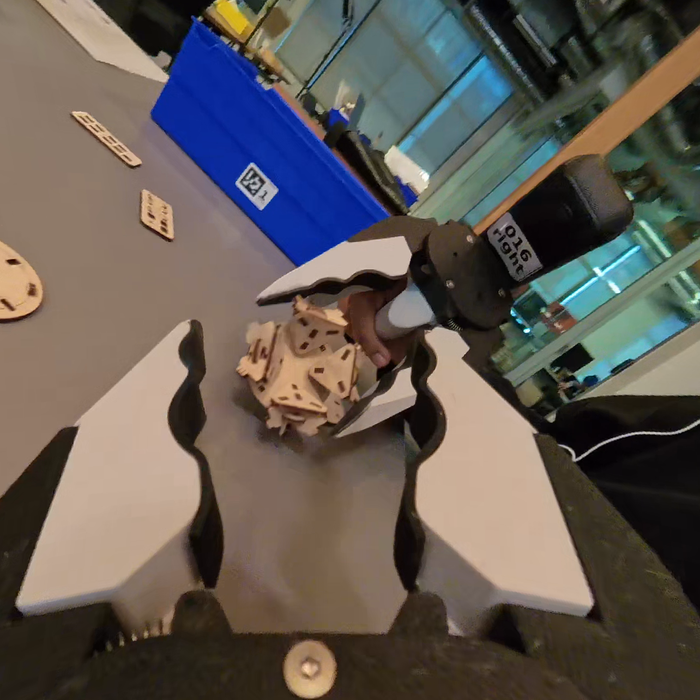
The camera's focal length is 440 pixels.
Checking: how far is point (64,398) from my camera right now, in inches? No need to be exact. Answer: 6in
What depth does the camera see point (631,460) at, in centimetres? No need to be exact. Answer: 35cm
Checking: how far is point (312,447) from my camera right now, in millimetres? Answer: 275mm
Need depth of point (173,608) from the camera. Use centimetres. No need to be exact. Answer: 6cm
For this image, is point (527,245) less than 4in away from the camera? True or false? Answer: false
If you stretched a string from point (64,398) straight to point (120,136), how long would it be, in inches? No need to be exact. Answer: 12in
